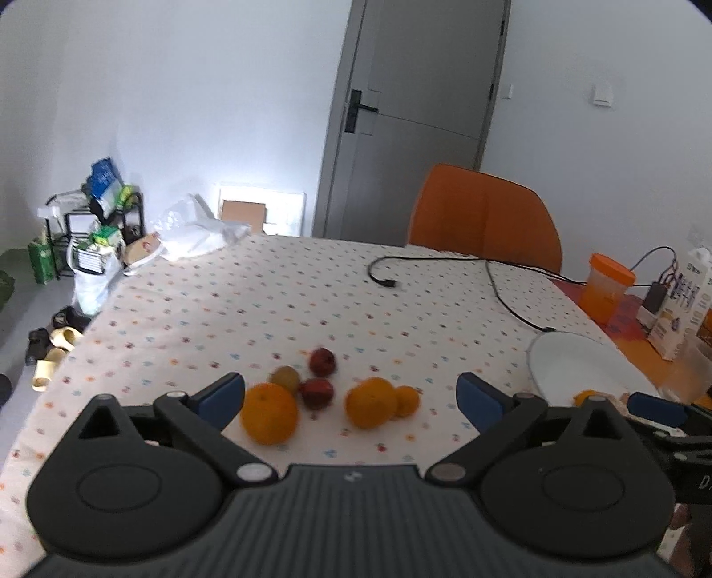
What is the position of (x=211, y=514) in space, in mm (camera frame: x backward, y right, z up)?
(-44, -24, -37)

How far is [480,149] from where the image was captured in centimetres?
165.3

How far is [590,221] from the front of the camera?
0.950 meters

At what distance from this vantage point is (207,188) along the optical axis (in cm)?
158.1

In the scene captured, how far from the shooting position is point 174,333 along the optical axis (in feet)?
0.934

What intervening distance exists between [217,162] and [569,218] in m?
1.662

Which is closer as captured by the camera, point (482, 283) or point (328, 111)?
point (482, 283)

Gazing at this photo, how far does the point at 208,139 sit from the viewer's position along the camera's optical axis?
1.456 meters

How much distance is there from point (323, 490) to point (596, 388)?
0.385 metres

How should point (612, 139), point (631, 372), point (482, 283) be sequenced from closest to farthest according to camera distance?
1. point (631, 372)
2. point (482, 283)
3. point (612, 139)

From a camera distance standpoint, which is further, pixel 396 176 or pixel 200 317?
pixel 396 176

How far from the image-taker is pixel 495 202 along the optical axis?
32.25 inches

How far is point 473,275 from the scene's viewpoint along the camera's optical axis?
0.542m

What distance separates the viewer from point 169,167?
1.483 meters

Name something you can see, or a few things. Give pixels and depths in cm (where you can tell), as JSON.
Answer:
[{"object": "white plate", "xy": [579, 360], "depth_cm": 32.3}, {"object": "orange chair", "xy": [485, 222], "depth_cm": 82.7}, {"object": "white bag", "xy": [196, 234], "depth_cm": 42.3}, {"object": "kiwi", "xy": [285, 377], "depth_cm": 23.9}, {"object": "black cable", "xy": [495, 291]}, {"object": "milk carton", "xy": [681, 307]}]

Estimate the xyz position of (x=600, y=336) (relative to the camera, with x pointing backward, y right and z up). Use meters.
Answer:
(-0.418, 0.396, -0.063)

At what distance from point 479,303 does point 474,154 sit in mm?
1561

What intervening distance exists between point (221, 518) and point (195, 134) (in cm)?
181.7
